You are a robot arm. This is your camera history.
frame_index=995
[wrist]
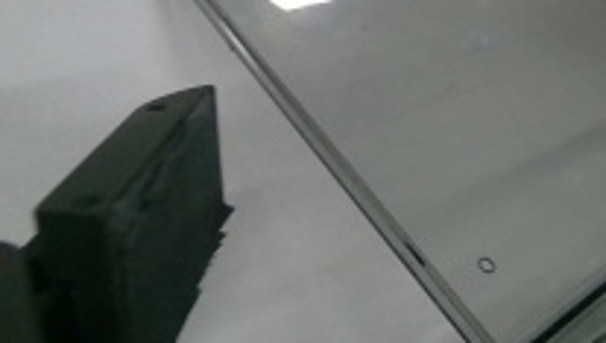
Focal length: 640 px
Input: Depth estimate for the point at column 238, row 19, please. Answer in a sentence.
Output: Relative to the camera, the point at column 238, row 19 sits at a depth of 0.152 meters.
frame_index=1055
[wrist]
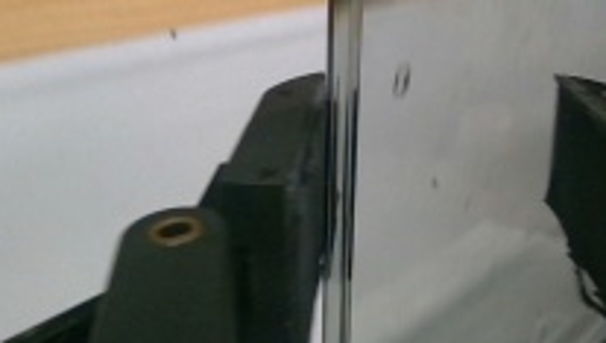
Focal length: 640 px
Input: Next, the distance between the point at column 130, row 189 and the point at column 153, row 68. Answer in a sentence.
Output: The estimated distance from the point at column 153, row 68 to the point at column 130, row 189 is 0.055 meters.
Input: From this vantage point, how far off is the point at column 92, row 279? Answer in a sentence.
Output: The point at column 92, row 279 sits 0.195 meters from the camera.
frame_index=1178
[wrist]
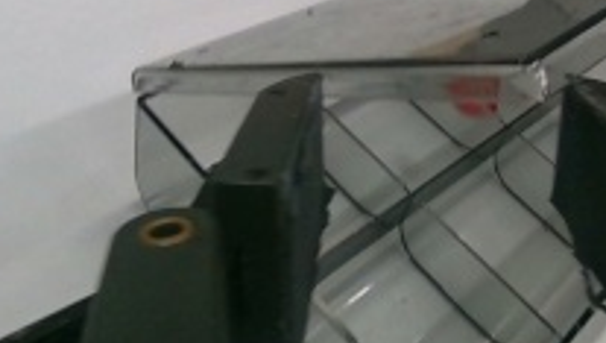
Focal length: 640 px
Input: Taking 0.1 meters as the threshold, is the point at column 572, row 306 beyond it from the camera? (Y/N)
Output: Y
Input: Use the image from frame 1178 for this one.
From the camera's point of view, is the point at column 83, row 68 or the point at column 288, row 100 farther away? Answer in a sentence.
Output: Between the point at column 288, row 100 and the point at column 83, row 68, the object deeper in the scene is the point at column 83, row 68.
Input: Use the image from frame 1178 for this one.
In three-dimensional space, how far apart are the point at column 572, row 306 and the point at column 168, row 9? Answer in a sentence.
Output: The point at column 168, row 9 lies at a distance from the point at column 572, row 306 of about 0.196 meters.
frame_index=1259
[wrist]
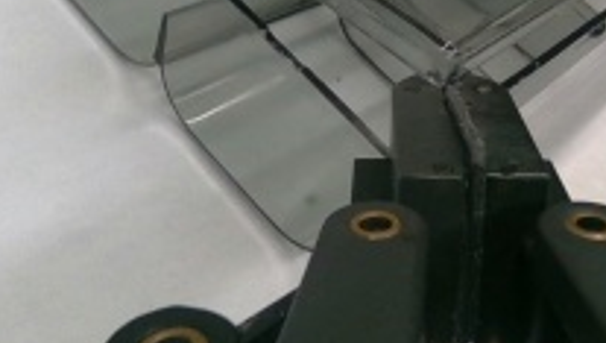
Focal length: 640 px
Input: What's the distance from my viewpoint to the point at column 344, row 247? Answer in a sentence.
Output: The point at column 344, row 247 sits 0.071 meters from the camera.
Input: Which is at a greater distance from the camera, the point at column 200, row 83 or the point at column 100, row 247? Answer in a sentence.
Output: Seen from the camera, of the point at column 200, row 83 and the point at column 100, row 247 the further one is the point at column 200, row 83.
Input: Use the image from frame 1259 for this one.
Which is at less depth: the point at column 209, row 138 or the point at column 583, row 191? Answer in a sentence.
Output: Between the point at column 209, row 138 and the point at column 583, row 191, the lens is nearest to the point at column 209, row 138.
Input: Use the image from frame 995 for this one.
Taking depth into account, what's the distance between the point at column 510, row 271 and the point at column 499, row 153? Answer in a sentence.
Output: Measured point to point, the point at column 510, row 271 and the point at column 499, row 153 are 0.033 meters apart.
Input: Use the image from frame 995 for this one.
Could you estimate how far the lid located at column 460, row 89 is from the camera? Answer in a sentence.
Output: The distance between the lens and the lid located at column 460, row 89 is 0.173 meters.
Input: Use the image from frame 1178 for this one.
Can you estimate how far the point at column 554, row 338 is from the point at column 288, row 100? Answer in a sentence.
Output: In the real scene, the point at column 288, row 100 and the point at column 554, row 338 are separated by 0.155 meters, point to point.
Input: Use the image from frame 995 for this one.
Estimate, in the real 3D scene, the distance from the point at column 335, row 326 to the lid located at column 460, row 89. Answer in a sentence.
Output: Measured point to point, the point at column 335, row 326 and the lid located at column 460, row 89 are 0.078 meters apart.
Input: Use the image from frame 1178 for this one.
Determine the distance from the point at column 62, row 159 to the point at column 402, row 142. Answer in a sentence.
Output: A string stretched from the point at column 62, row 159 to the point at column 402, row 142 would measure 0.121 meters.
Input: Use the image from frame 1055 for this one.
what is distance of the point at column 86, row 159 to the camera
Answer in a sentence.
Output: The point at column 86, row 159 is at a depth of 0.216 meters.
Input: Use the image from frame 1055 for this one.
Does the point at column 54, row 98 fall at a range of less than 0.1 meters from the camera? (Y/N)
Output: N
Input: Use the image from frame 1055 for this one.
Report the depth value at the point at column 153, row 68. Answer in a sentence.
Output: From the lens, the point at column 153, row 68 is about 0.248 meters away.
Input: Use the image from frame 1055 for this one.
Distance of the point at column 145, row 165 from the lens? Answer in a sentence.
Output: Seen from the camera, the point at column 145, row 165 lies at a depth of 0.223 meters.
